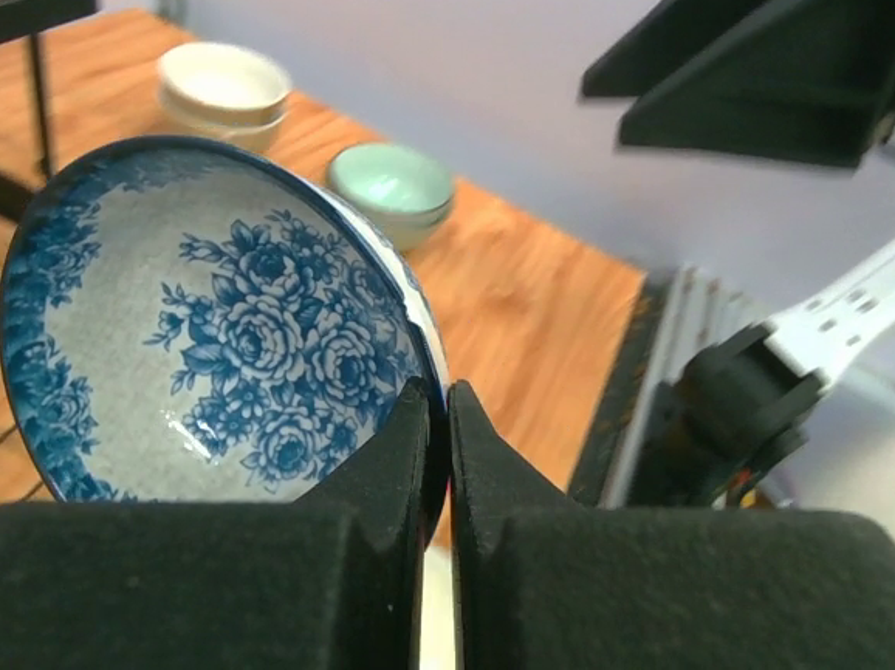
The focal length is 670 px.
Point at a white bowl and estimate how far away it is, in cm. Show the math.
Position in the image: (226, 85)
Edges: (158, 75), (288, 93)
Size in the image = sqrt((288 - 158)^2 + (93 - 75)^2) = 131 px
True size ≈ 11.5 cm
Depth = focal length * true size / size in the image = 670 * 11.5 / 131 = 58.8 cm
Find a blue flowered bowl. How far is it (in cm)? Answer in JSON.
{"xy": [219, 336], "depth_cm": 18.6}
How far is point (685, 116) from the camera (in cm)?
22.6
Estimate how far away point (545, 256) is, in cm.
71.9
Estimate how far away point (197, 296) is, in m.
0.181
